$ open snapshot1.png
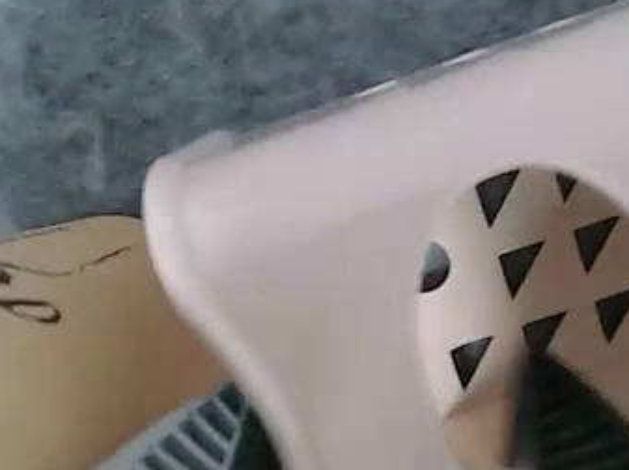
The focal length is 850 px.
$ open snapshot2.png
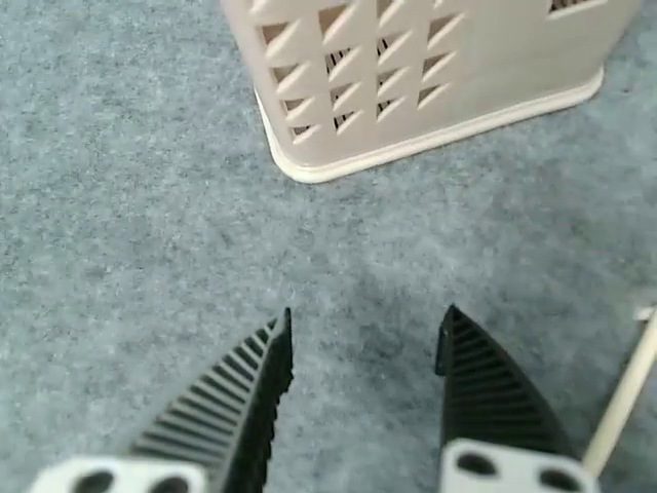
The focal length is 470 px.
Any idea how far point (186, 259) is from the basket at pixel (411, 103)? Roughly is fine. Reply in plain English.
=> 4 inches
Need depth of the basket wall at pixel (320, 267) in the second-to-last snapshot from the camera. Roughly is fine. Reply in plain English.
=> Roughly 4 inches.
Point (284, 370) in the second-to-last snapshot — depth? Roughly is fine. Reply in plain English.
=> I'd estimate 4 inches.
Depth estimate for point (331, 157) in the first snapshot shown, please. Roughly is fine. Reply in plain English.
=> 4 inches.
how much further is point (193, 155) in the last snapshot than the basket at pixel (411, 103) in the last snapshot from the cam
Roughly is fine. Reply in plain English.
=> Estimated 1 inch.
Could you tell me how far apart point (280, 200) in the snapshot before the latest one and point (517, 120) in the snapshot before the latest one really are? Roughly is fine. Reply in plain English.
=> About 1 inch.
